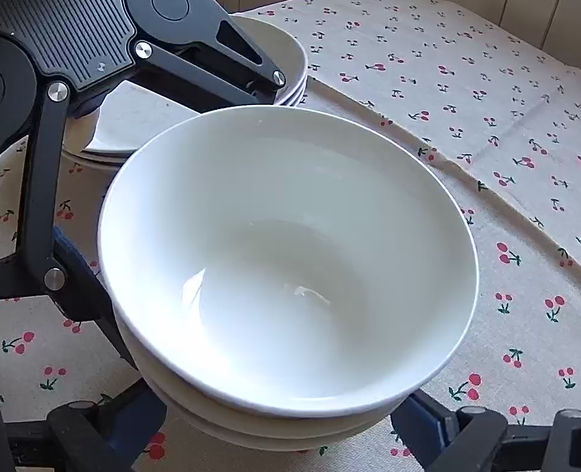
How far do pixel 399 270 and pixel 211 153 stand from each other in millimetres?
70

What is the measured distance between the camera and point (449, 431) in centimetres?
9.3

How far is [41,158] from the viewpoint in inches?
5.10

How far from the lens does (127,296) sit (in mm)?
102

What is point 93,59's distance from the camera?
143 mm

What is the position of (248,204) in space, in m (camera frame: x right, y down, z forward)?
(-0.014, -0.010, 0.149)

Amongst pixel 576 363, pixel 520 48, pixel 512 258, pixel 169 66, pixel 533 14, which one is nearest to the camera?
pixel 169 66

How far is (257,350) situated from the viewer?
0.13 metres

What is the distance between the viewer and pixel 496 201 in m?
0.26

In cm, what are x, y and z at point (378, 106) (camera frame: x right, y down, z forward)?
(6.7, -10.0, 33.2)

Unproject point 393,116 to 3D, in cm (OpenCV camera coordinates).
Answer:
(7.7, -9.0, 32.4)

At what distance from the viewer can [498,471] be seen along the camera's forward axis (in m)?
0.08

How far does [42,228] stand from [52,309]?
98 mm

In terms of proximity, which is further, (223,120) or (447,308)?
(223,120)

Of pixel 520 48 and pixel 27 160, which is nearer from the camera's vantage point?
pixel 27 160

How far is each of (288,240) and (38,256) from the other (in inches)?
3.29

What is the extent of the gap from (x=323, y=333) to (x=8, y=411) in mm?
153

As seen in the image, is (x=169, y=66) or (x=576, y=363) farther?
(x=576, y=363)

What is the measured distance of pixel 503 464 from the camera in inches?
3.15

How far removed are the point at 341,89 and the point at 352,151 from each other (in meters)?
0.21

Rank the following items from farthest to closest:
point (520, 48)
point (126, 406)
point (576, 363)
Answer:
point (520, 48) > point (576, 363) > point (126, 406)

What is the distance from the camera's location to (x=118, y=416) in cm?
9.8

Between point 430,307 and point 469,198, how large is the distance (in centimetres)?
17.0
